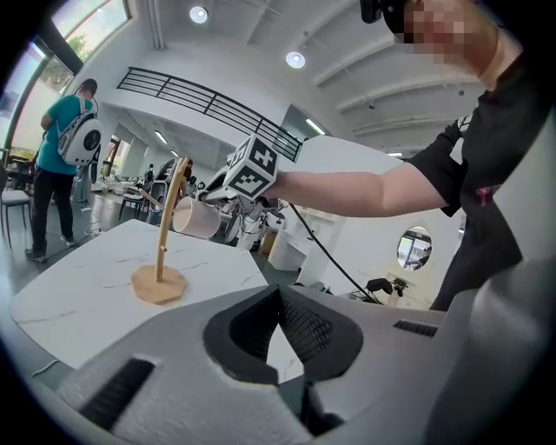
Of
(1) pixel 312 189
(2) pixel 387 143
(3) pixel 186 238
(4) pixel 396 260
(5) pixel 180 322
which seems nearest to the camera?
(5) pixel 180 322

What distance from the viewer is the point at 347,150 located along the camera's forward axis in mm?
2415

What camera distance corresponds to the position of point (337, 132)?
14.063 feet

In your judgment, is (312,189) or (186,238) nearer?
(312,189)

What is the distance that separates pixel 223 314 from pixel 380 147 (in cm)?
668.5

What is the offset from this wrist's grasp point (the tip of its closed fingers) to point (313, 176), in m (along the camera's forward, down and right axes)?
(0.141, -0.141, 0.062)

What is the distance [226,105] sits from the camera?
273.9 cm

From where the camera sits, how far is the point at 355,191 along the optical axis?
9.21 inches

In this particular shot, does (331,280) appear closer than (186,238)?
No

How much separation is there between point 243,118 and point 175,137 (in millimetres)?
2376

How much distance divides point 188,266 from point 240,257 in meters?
0.297

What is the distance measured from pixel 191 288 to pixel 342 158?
3.093 meters

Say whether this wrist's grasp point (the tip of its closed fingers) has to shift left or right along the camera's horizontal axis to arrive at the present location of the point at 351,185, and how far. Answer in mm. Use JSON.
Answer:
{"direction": "right", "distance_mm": 136}

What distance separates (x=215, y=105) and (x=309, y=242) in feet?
13.370

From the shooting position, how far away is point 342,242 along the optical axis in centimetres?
201.9

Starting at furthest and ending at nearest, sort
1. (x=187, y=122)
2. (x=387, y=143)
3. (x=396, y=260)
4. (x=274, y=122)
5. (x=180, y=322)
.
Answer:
1. (x=387, y=143)
2. (x=274, y=122)
3. (x=187, y=122)
4. (x=396, y=260)
5. (x=180, y=322)

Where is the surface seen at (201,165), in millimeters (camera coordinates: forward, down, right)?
(4309, -2059, -2882)

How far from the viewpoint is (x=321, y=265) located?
2.075 meters

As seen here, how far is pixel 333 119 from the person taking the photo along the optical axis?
13.280ft

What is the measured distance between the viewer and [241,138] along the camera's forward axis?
10.478 ft

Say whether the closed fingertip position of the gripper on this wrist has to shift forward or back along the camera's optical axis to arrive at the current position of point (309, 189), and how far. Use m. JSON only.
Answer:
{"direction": "forward", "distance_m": 0.139}

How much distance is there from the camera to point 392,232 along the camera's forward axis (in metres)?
1.462

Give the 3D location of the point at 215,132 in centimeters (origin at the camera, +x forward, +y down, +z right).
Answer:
(282.9, -227.0, -162.5)

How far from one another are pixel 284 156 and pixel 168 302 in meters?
4.202

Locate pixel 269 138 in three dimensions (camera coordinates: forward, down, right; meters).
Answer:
(3.552, -2.447, -0.249)

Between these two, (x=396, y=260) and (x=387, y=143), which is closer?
(x=396, y=260)

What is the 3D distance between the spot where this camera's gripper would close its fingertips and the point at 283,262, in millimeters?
2606
